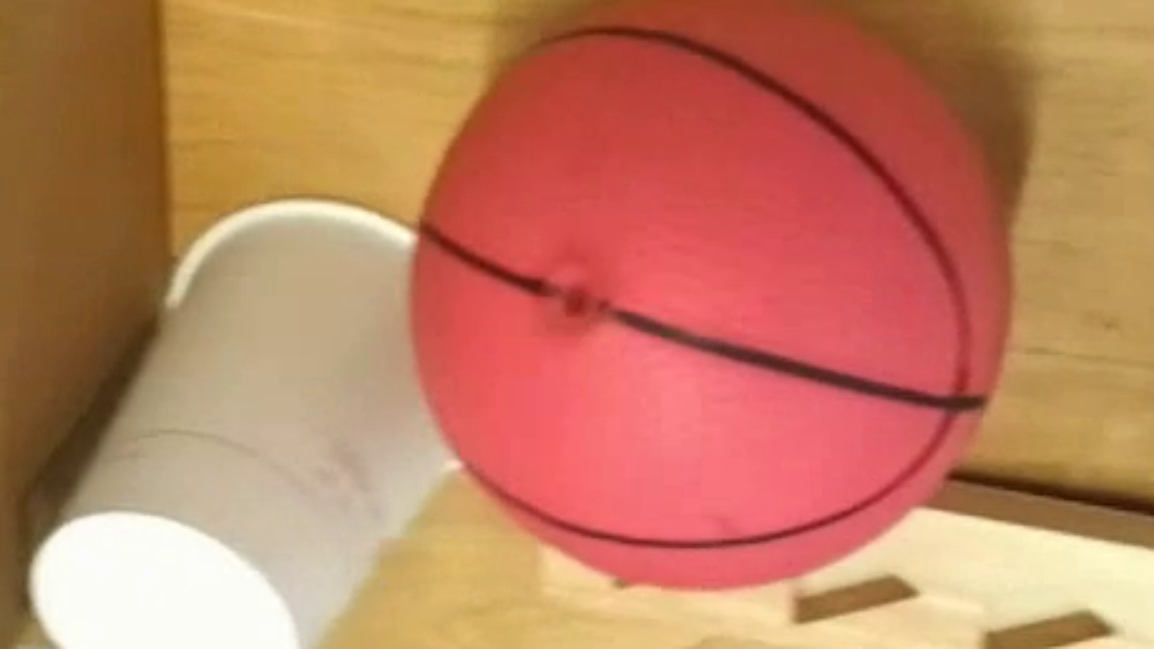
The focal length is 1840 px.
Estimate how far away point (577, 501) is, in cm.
36.6
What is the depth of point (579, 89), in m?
0.344
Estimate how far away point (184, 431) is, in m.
0.400
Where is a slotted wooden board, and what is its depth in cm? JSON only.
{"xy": [1122, 617], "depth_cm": 44.6}
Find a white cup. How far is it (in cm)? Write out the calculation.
Pixel: (242, 456)
Opposite edges: (121, 392), (404, 535)
Size in pixels = √((404 - 121)² + (535 - 392)²) = 317 px
Real size ≈ 7.2 cm
Distance = focal length × real size / size in pixels = 1840 × 7.2 / 317 = 41.8 cm
